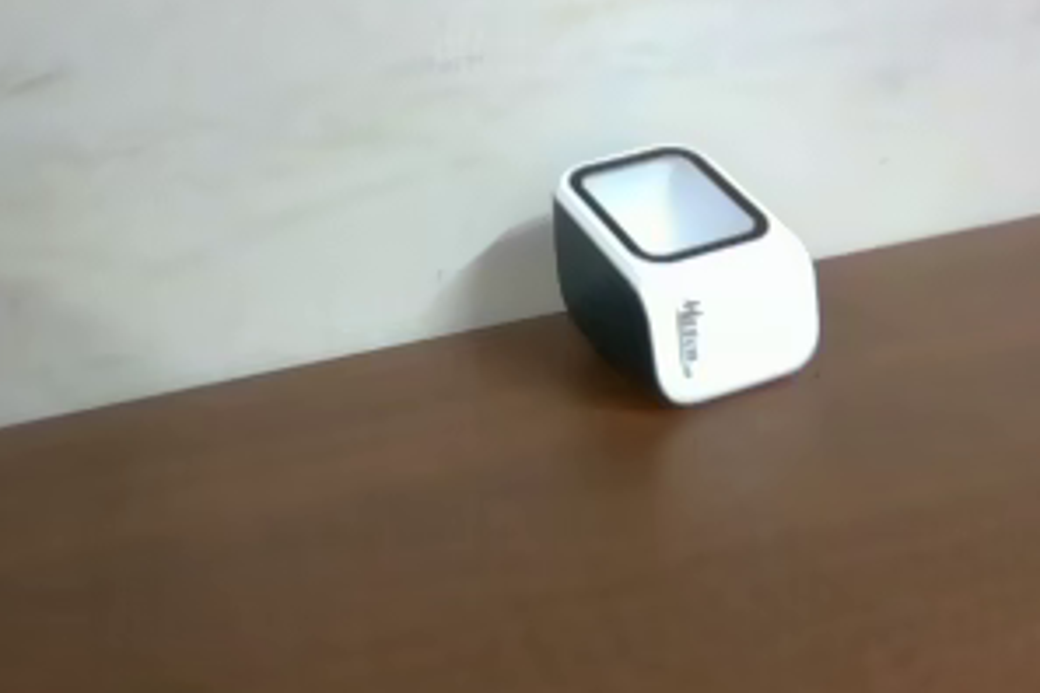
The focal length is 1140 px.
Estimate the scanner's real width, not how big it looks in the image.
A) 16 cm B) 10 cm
B) 10 cm

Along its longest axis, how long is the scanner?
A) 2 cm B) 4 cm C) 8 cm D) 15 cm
D) 15 cm

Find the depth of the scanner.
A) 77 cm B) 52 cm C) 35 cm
B) 52 cm

